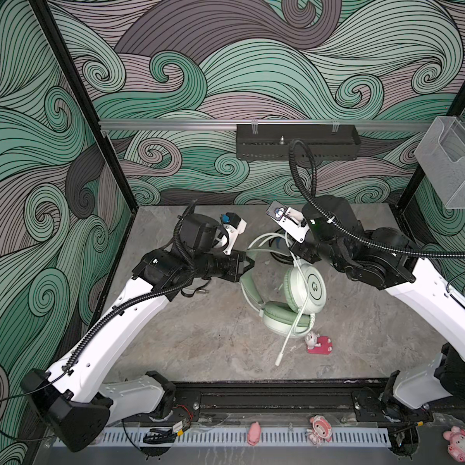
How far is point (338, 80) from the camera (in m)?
0.889
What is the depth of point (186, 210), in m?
0.532
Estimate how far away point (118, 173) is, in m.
1.125
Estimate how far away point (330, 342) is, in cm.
85.3
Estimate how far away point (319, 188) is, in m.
1.233
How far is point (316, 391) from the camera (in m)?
0.786
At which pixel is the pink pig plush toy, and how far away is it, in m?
(457, 439), 0.674 m
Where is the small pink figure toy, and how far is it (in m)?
(254, 433), 0.700 m
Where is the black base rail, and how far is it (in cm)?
(379, 398), 74.9 cm
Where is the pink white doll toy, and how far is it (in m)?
(321, 430), 0.685 m
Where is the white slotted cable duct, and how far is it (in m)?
(354, 435), 0.712 m
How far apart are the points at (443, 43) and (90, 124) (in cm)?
112.5
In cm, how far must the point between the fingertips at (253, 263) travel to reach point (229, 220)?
13.7
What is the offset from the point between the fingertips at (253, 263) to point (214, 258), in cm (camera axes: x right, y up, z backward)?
-7.9, 2.4, 11.4
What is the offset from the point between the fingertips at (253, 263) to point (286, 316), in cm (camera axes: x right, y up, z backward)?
6.5, -8.4, 15.4
